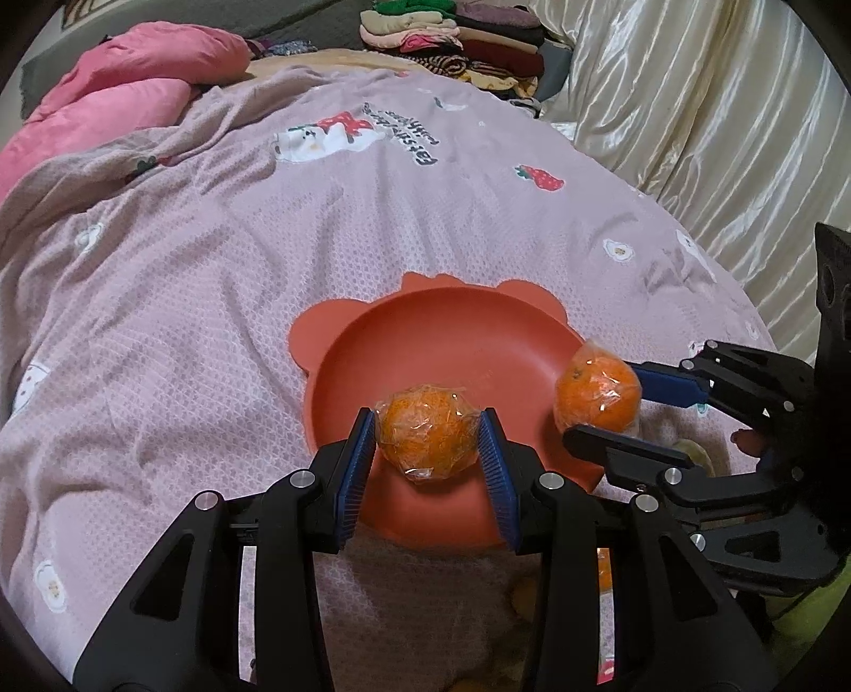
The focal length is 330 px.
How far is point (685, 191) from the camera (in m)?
1.01
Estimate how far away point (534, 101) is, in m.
1.24
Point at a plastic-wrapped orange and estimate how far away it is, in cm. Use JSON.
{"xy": [426, 426], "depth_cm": 10.7}
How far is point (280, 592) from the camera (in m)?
0.04
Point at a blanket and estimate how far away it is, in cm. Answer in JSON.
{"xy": [164, 258], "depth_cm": 15.8}
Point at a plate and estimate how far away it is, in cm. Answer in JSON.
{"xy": [500, 344], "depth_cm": 18.4}
